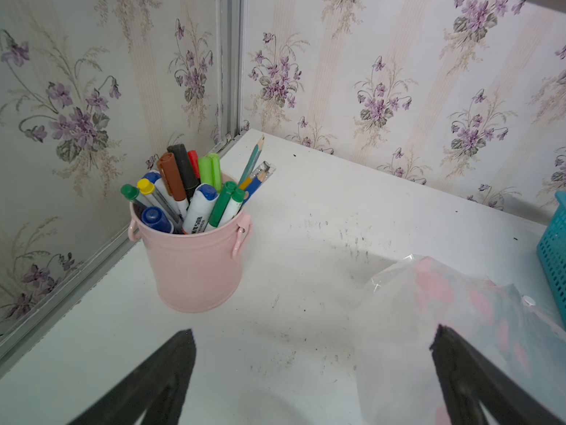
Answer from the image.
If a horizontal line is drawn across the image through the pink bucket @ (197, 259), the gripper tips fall below it.
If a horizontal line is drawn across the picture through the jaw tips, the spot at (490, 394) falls below it.
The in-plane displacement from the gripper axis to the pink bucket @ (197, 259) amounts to 4.0 in left and 1.9 in down.
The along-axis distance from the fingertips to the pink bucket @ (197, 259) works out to 4.2 in.
